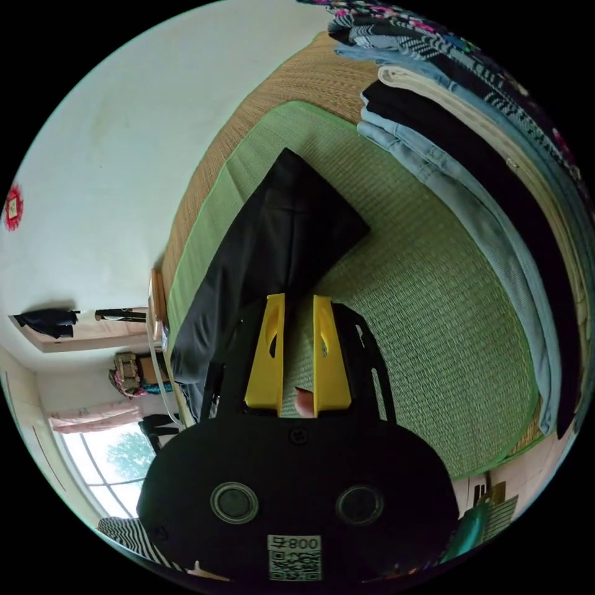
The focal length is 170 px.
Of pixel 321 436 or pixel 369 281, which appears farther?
pixel 369 281

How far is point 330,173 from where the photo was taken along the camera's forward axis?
0.169 m

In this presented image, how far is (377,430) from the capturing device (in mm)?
45

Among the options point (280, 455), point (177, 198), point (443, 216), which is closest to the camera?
point (280, 455)

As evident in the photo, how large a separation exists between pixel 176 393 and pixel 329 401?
3.994ft

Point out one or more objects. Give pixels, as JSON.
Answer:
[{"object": "pants", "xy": [273, 248]}, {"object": "green mat", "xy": [403, 297]}]

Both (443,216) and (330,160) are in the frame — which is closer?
(443,216)

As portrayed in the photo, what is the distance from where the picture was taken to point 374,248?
151 mm

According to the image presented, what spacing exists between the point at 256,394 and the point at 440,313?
149 millimetres

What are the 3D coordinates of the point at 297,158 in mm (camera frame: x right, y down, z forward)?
(-2, -185, 178)

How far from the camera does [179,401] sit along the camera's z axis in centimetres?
80.6

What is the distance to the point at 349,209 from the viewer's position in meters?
0.157

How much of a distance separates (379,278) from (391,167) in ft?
0.377

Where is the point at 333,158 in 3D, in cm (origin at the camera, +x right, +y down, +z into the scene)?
(4.2, -17.2, 16.3)

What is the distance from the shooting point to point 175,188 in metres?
0.492

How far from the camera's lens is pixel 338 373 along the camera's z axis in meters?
0.071

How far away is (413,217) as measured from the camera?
0.410 ft

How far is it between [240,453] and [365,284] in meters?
0.159
